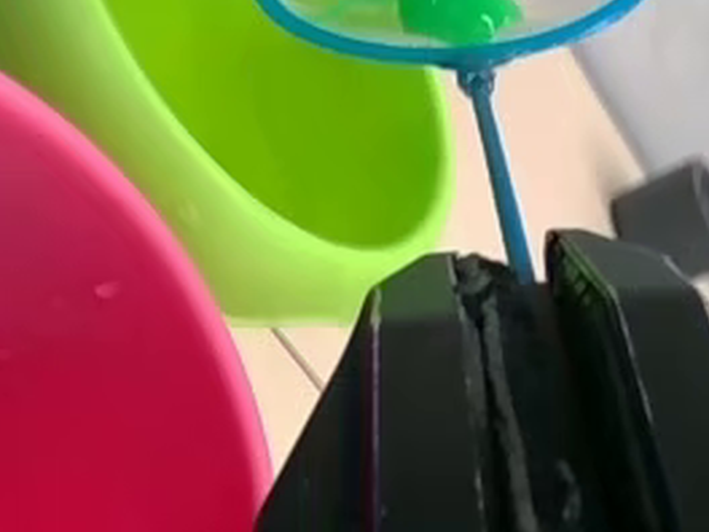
I need to know which of pixel [189, 184] and pixel [310, 450] is farther from the camera.
Pixel [189, 184]
Need to know if pixel [111, 235] is further from the camera than pixel [637, 299]. Answer yes or no.
Yes
Give me the depth of pixel [146, 291]. I need it in cm.
16.9 cm
Find the distance between pixel [380, 14] and pixel [111, 235]. I need it in cm.
6.1 cm
Distance of pixel [165, 452] from the lens, in cm?
17.0 cm
what depth is pixel [380, 14] at
I need it in cm.
18.6 cm
Pixel [165, 452] from pixel [310, 450], distance, in cm?
10.9 cm
How far is pixel [189, 184] from pixel [637, 299], in cm?
12.1 cm
